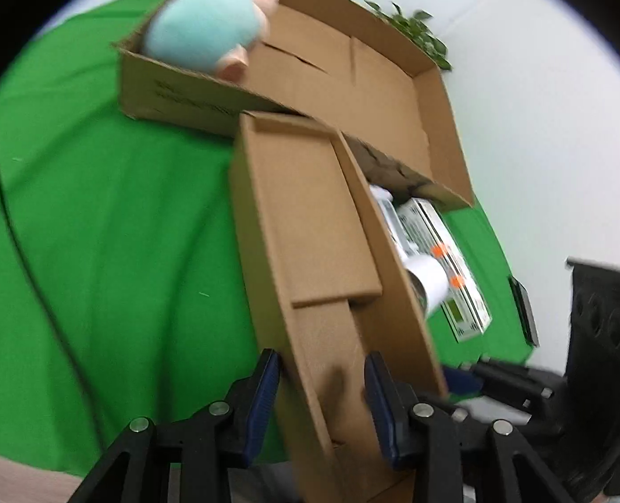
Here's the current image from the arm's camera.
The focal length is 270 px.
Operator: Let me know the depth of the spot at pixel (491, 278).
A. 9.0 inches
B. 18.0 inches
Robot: B
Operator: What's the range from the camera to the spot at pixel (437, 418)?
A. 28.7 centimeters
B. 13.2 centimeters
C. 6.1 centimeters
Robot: C
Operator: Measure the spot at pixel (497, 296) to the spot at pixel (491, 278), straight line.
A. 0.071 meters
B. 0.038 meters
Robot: B
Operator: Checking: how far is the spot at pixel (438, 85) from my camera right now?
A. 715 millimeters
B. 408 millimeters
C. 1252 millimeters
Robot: B
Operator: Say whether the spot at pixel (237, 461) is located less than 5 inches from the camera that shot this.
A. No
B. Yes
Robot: B
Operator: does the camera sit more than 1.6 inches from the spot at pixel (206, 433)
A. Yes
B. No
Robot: A
